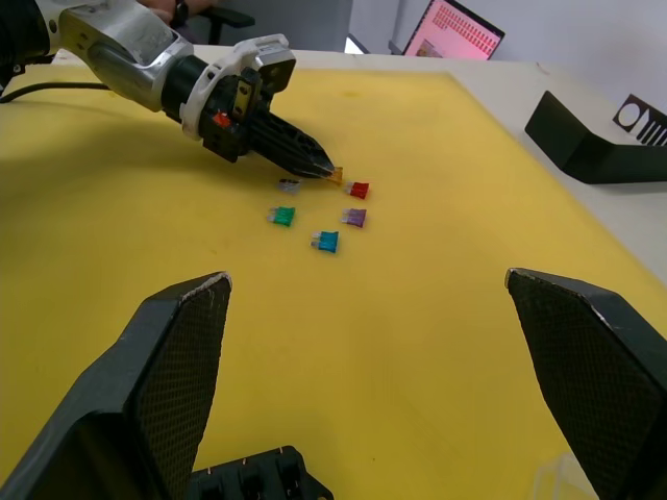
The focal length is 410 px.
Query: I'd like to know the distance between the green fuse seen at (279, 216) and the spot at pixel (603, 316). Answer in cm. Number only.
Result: 25.9
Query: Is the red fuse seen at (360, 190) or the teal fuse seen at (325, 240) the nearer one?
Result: teal fuse
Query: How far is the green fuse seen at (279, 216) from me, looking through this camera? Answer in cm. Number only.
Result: 31.2
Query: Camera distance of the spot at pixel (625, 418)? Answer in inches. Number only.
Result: 2.5
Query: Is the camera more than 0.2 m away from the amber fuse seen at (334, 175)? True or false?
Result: True
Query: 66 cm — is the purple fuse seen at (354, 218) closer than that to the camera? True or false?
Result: True
